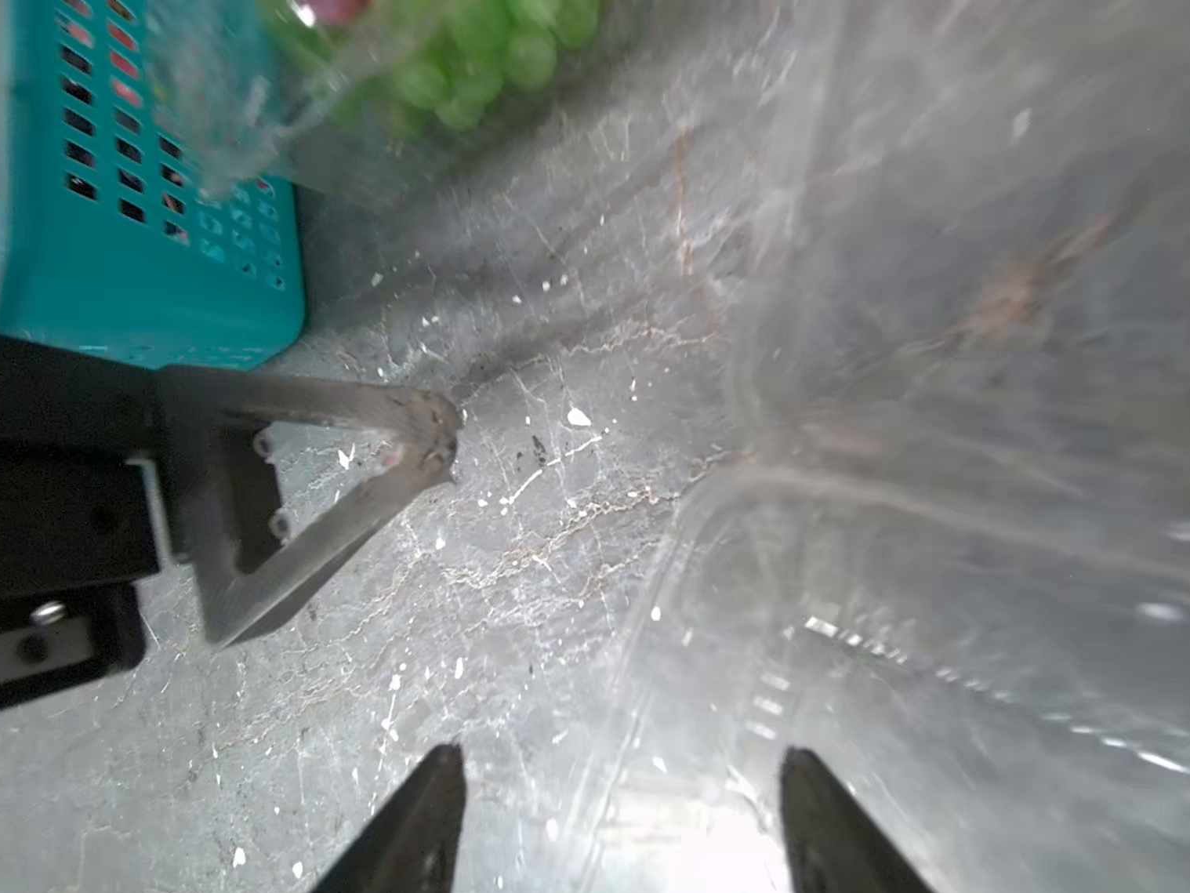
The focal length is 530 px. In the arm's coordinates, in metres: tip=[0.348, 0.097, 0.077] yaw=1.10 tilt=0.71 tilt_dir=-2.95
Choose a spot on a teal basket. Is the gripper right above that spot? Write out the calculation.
Teal basket: at (151, 276)
Where the gripper would land: (741, 673)
Error right in the picture: about -0.191 m
Error up in the picture: about 0.120 m
Picture right, in the arm's axes = (cos(yaw), sin(yaw)) = (cos(1.10), sin(1.10)) = (0.454, 0.891)
Picture up, in the arm's axes = (-sin(yaw), cos(yaw)) = (-0.891, 0.454)
Move = error right * picture right + error up * picture up = -0.191 * (0.454, 0.891) + 0.120 * (-0.891, 0.454) = (-0.194, -0.116) m
Target = tip + move = (0.348, 0.097) + (-0.194, -0.116) = (0.154, -0.019) m
Distance to move = sqrt((-0.194)^2 + (-0.116)^2) = 0.226 m
Lined up (within 0.02 m)? 0.226 >= 0.02, so no
